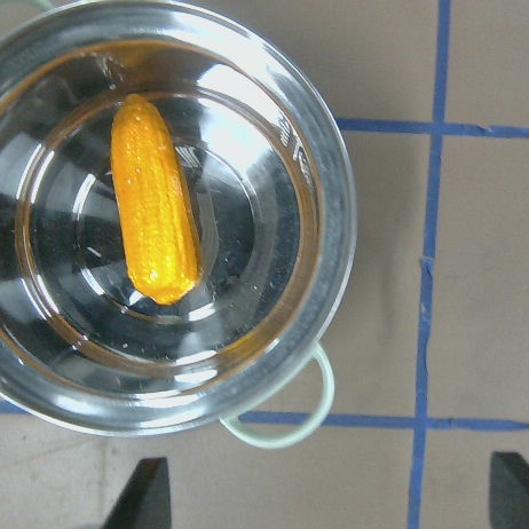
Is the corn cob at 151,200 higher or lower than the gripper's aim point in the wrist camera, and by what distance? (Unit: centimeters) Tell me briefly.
Go 8.8 centimetres up.
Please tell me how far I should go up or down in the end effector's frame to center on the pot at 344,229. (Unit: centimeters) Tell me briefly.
A correction of 7.1 centimetres up.
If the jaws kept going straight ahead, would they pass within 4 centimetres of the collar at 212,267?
The camera can't see the collar from here.
